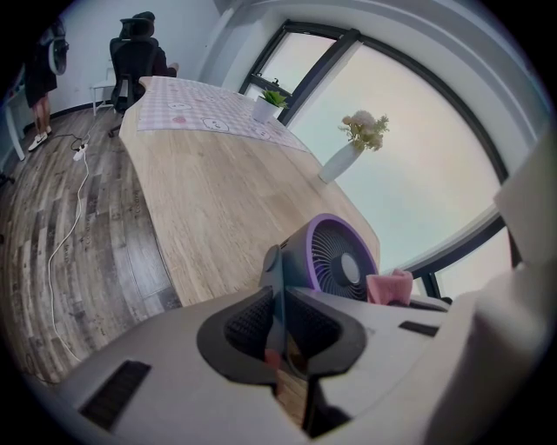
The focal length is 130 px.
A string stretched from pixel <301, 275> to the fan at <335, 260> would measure 59 mm.
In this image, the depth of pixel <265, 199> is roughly 253 mm.
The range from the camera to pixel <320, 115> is 908 mm.
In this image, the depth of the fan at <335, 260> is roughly 152 mm.
